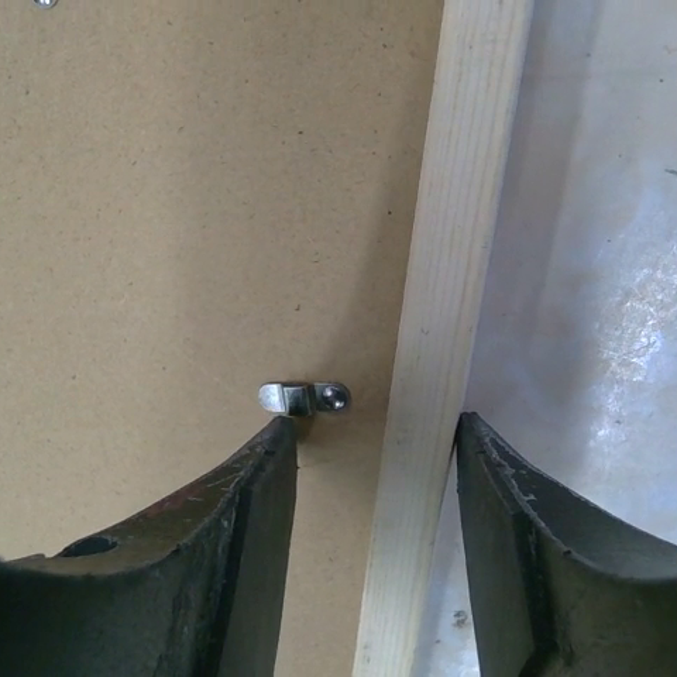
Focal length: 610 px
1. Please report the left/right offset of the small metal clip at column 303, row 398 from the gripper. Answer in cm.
Left: 1.8 centimetres
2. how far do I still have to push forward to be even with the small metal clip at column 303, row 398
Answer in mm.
7 millimetres
